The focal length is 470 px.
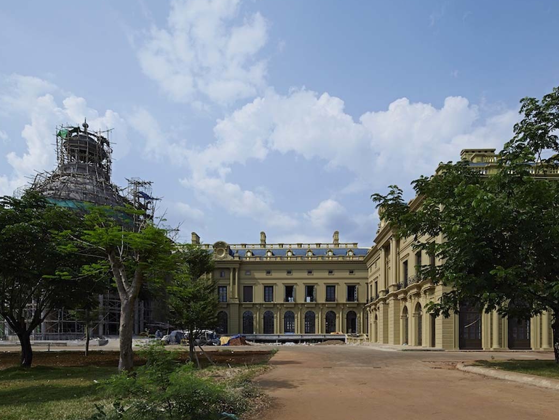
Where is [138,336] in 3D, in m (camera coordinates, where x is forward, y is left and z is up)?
(57.16, 16.84, -15.17)

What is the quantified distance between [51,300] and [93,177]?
35582 millimetres

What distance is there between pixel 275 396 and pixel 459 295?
371 inches

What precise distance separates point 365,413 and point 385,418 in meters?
0.62

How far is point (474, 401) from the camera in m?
10.9

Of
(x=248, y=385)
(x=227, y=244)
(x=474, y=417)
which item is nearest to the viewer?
(x=474, y=417)

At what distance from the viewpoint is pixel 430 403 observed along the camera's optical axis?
1065 cm

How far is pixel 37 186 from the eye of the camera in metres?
53.3

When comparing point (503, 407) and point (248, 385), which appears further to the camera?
point (248, 385)

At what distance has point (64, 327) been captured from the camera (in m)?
53.6

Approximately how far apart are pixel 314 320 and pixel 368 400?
61368 mm

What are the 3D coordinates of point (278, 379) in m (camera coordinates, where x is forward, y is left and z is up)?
(15.58, 0.03, -5.63)

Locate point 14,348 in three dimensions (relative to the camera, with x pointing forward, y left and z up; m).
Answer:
(40.78, 22.34, -11.73)

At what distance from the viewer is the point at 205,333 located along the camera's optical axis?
49.8 meters

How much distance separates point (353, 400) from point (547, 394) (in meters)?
5.27

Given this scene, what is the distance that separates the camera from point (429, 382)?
14.7m

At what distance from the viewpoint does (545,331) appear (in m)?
32.9

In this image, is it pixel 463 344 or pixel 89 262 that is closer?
pixel 89 262

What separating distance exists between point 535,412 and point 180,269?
48.0 ft

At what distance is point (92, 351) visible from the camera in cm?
3328

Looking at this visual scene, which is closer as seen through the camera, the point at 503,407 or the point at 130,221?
the point at 503,407

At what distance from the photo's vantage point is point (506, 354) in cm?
2792

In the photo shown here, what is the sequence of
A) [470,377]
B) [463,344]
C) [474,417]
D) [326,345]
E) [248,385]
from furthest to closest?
[326,345] > [463,344] > [470,377] > [248,385] > [474,417]
